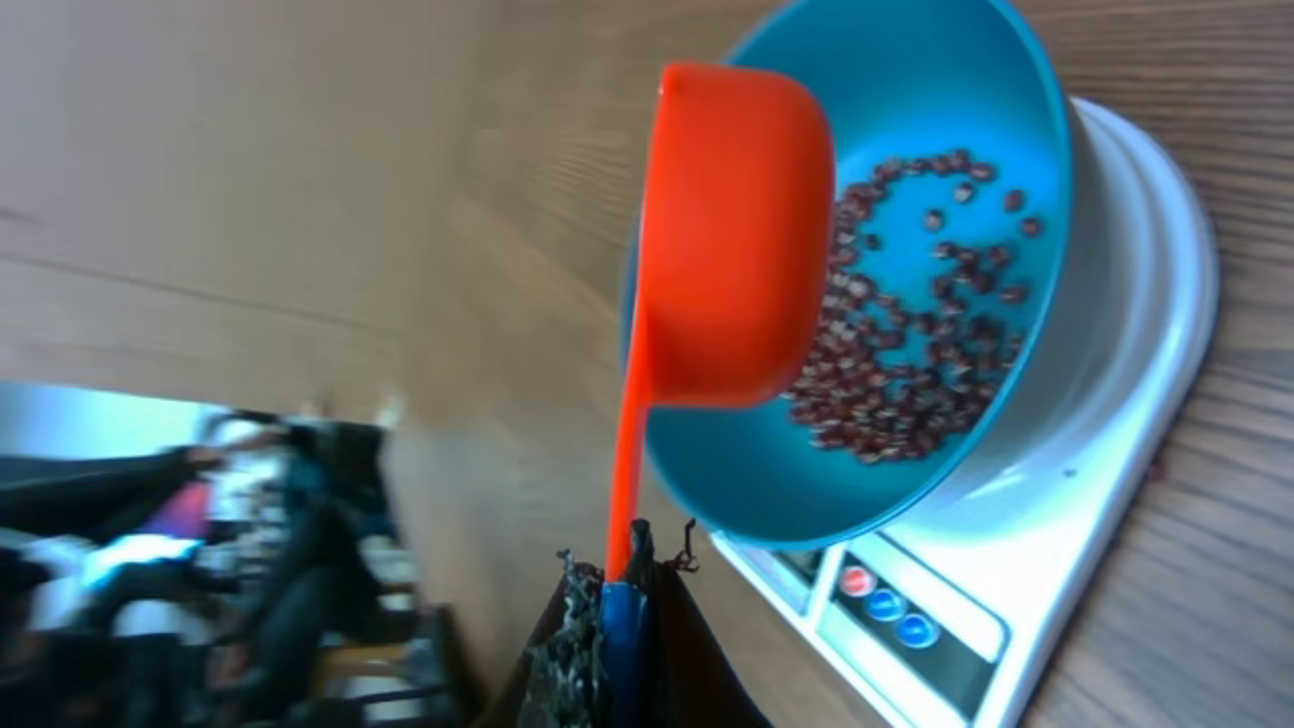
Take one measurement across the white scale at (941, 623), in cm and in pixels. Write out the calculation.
Real span ≈ 19.4 cm
Edges: (835, 668), (1205, 218)
Span in pixels = √((1205 - 835)² + (668 - 218)²) = 583 px
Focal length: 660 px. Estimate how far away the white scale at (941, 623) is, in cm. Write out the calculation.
Depth = focal length × real span / span in pixels = 660 × 19.4 / 583 = 22.0 cm
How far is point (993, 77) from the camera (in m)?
0.19
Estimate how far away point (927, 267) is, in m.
0.22
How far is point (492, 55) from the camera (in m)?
0.85
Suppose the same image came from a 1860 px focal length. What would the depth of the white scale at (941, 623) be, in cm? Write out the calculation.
Depth = focal length × real span / span in pixels = 1860 × 19.4 / 583 = 61.9 cm
